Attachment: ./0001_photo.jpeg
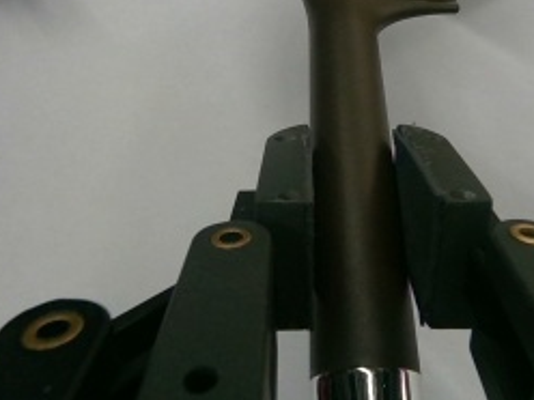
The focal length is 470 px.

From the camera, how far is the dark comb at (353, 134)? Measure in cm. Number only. 9.2
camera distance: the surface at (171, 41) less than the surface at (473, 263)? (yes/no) no
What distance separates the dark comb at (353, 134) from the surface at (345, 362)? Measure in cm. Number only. 4.4
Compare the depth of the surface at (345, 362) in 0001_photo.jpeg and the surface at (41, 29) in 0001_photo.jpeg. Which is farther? surface at (41, 29) in 0001_photo.jpeg
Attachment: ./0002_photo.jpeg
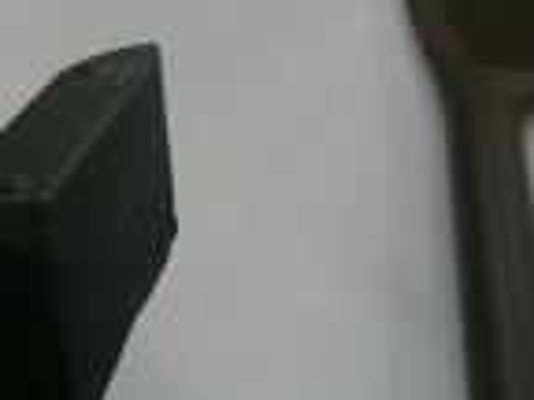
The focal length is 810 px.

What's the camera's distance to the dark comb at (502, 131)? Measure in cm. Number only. 18.6
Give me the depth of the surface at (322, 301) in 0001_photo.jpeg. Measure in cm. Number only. 7.8
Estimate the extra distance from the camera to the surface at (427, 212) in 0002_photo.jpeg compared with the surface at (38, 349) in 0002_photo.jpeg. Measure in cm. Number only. 11.5
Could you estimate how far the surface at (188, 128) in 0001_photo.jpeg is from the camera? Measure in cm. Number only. 21.9
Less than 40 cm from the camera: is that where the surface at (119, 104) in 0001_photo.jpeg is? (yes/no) yes
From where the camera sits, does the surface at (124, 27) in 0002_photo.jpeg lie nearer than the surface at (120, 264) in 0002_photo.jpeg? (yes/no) no
